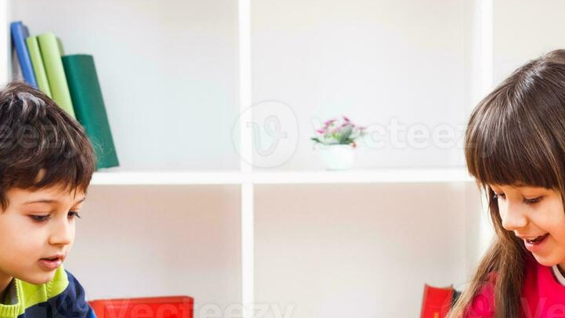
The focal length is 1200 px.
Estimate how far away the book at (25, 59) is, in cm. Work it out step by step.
Opposite edges: (16, 21), (29, 85)
True span ≈ 13.3 cm
Span in pixels = √((29 − 16)² + (85 − 21)²) = 65 px
Depth = focal length × true span / span in pixels = 1200 × 13.3 / 65 = 245.5 cm
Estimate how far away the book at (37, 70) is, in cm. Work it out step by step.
Opposite edges: (30, 35), (47, 95)
True span ≈ 12.8 cm
Span in pixels = √((47 − 30)² + (95 − 35)²) = 62 px
Depth = focal length × true span / span in pixels = 1200 × 12.8 / 62 = 247.7 cm
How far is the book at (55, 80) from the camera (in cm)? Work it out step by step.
Opposite edges: (49, 32), (68, 113)
True span ≈ 17.2 cm
Span in pixels = √((68 − 49)² + (113 − 32)²) = 83 px
Depth = focal length × true span / span in pixels = 1200 × 17.2 / 83 = 248.7 cm
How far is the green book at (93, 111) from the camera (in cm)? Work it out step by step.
Opposite edges: (76, 53), (104, 168)
True span ≈ 25.0 cm
Span in pixels = √((104 − 76)² + (168 − 53)²) = 118 px
Depth = focal length × true span / span in pixels = 1200 × 25.0 / 118 = 254.2 cm
